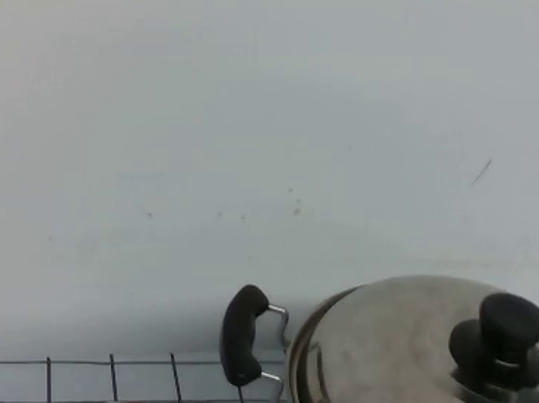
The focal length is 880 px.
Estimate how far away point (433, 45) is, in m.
0.610
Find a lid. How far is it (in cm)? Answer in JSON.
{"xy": [411, 368], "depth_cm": 48.6}
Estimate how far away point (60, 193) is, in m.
0.615
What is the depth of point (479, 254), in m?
0.727
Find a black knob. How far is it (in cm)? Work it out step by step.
Location: (511, 321)
Endpoints: (481, 305), (534, 346)
Span in the image = √((534 − 481)² + (346 − 305)²) = 67 px
Actual span ≈ 3.4 cm
Distance = focal length × actual span / span in the image = 880 × 3.4 / 67 = 44.7 cm
